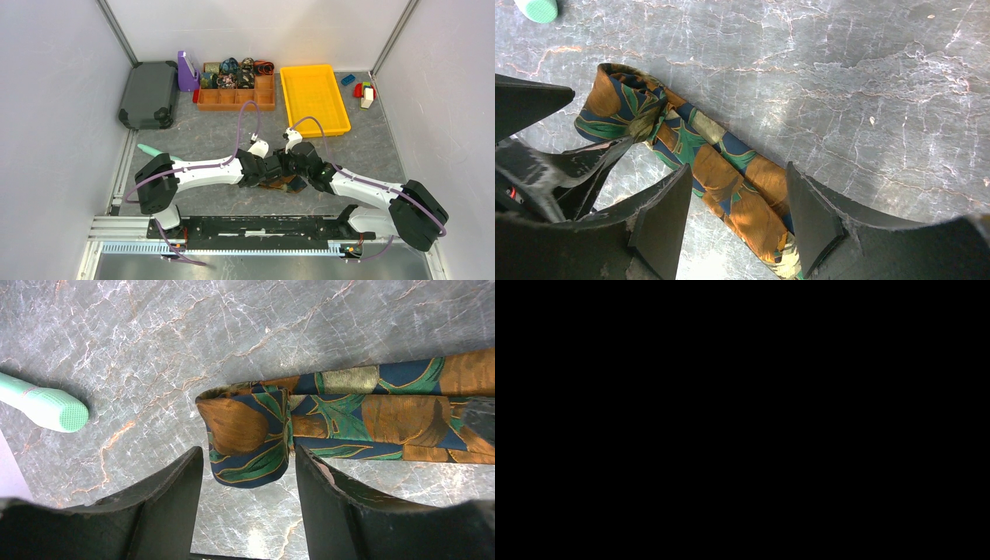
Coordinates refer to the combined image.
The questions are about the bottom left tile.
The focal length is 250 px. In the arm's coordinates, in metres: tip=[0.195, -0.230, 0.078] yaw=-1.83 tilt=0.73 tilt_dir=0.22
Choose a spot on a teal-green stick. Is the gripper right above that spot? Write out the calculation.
Teal-green stick: pixel (43, 405)
Going straight down, the gripper lands at: (248, 452)
Offset right in the picture: about -0.247 m
Offset up in the picture: about 0.006 m
Picture right, in the arm's axes = (cos(yaw), sin(yaw)) = (cos(-1.83), sin(-1.83)) = (-0.256, -0.967)
Picture up, in the arm's axes = (-sin(yaw), cos(yaw)) = (0.967, -0.256)
Move = offset right * picture right + offset up * picture up = -0.247 * (-0.256, -0.967) + 0.006 * (0.967, -0.256) = (0.069, 0.237) m
Goal = tip + move = (0.195, -0.230) + (0.069, 0.237) = (0.264, 0.007) m
Length of the move = sqrt(0.069^2 + 0.237^2) = 0.247 m
Lined up (within 0.02 m)? 0.247 >= 0.02, so no
